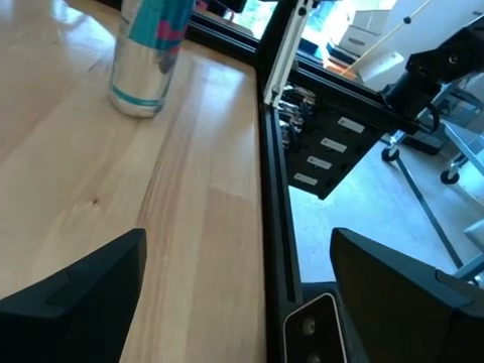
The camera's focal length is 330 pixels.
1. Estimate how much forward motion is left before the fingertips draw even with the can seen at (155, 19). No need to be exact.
18 cm.
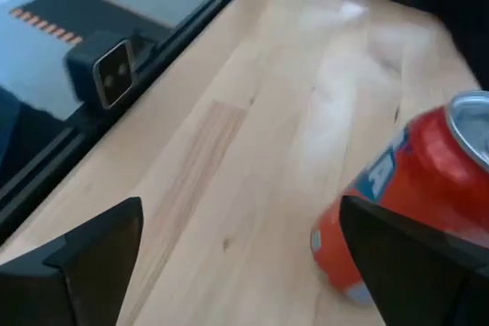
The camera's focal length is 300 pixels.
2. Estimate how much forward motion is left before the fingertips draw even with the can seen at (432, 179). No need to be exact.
1 cm.
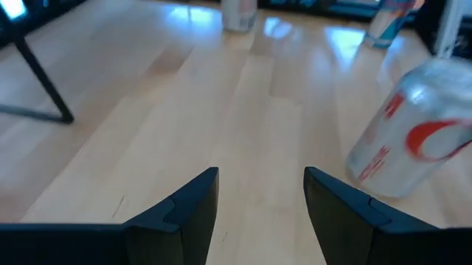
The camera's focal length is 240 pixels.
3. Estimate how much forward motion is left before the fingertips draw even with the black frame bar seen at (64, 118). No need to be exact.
17 cm.
